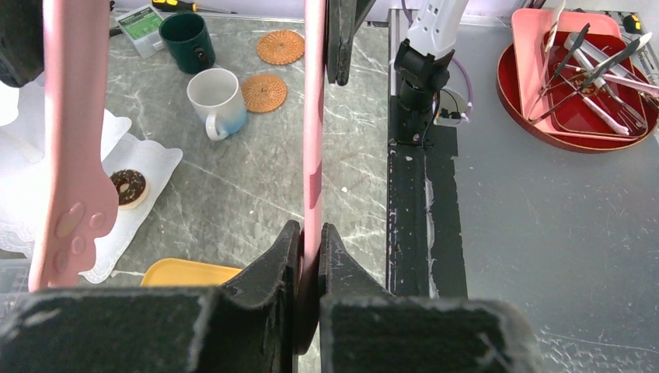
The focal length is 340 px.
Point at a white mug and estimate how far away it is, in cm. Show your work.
Pixel: (207, 99)
Opposite edges: (204, 71), (235, 132)
Size in the image = sqrt((235 - 204)^2 + (132 - 71)^2) = 68 px
Actual size ≈ 11.6 cm
Depth = focal length * actual size / size in the image = 340 * 11.6 / 68 = 58.0 cm
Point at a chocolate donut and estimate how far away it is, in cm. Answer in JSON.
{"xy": [129, 180], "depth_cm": 55.3}
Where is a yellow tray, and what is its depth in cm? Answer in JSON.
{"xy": [172, 272], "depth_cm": 51.0}
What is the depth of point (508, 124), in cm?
63.9
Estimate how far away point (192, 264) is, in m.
0.52
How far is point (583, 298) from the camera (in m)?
0.49
